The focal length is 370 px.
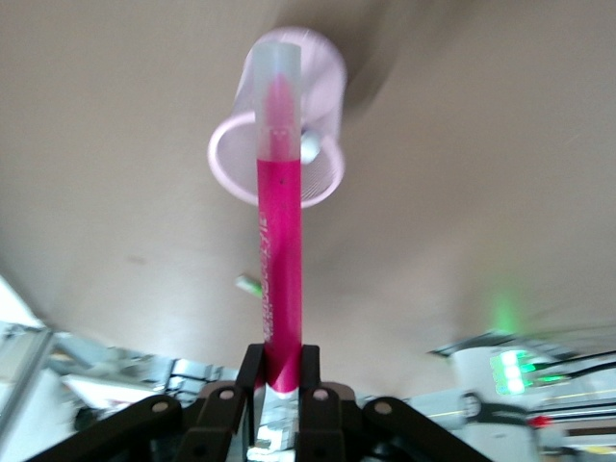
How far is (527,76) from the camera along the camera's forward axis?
0.899ft

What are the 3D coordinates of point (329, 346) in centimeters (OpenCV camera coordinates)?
(4.6, 27.5, 89.3)

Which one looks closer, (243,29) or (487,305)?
(243,29)

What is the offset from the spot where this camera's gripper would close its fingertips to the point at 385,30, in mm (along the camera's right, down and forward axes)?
(63, -201, 95)

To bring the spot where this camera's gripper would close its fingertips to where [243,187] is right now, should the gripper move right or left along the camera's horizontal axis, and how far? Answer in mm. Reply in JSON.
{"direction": "left", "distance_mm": 39}

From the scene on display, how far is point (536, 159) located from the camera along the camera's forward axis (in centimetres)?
33.8

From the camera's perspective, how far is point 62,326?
3.384 feet

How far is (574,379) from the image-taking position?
721 mm

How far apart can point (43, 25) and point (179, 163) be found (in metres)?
0.16

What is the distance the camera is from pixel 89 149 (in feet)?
1.31

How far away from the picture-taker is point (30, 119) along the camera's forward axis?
14.68 inches

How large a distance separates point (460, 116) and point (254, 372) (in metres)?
0.27

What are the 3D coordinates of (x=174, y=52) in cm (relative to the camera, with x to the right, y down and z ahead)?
(-10.7, -14.2, 29.2)

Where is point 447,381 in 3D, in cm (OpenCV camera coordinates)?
(38.6, 42.1, 104.5)

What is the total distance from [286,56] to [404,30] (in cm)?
19.4

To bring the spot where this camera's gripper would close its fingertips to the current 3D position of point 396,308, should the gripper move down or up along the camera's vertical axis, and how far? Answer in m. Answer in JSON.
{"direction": "down", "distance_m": 0.075}

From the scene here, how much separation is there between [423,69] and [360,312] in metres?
0.49

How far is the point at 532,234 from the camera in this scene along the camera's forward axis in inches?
17.04

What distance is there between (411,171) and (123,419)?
328mm

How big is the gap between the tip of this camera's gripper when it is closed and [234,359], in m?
1.01

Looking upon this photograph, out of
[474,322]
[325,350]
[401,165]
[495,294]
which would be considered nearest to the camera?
[401,165]

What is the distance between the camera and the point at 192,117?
347 millimetres

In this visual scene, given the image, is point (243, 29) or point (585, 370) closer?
point (243, 29)

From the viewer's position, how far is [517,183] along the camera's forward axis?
36.7cm

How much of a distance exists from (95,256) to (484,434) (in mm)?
764

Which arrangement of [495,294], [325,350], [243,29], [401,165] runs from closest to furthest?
[243,29]
[401,165]
[495,294]
[325,350]

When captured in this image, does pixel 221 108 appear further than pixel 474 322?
No
